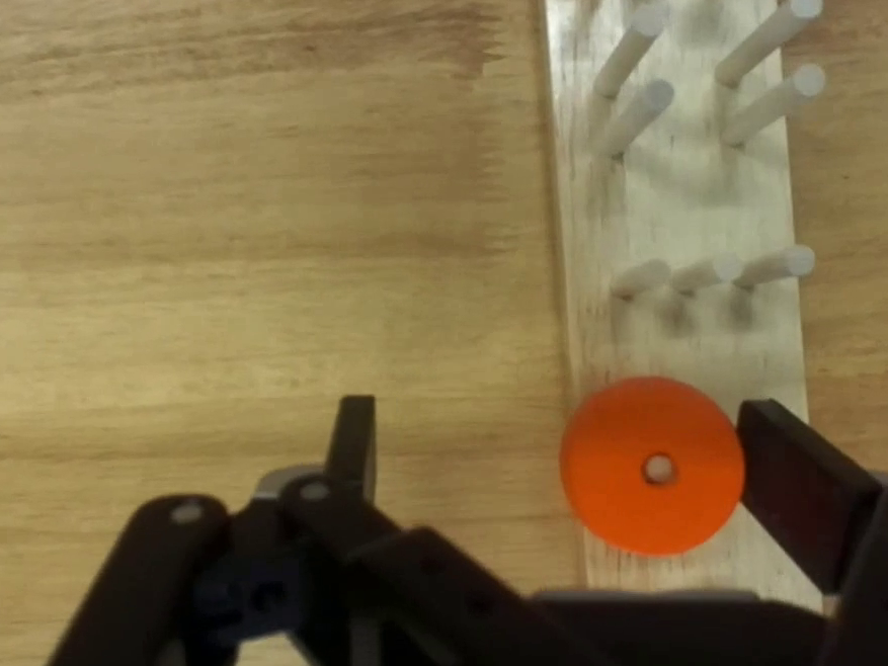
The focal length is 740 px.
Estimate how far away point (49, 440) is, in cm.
19.0
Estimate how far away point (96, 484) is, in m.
0.190
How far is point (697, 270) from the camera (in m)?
0.170
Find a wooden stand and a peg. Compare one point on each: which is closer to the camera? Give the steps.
Wooden stand: at (679, 201), depth ≈ 17.7 cm
Peg: at (797, 12), depth ≈ 15.7 cm
Compare the depths: 15.7 < 17.7
Closer: peg
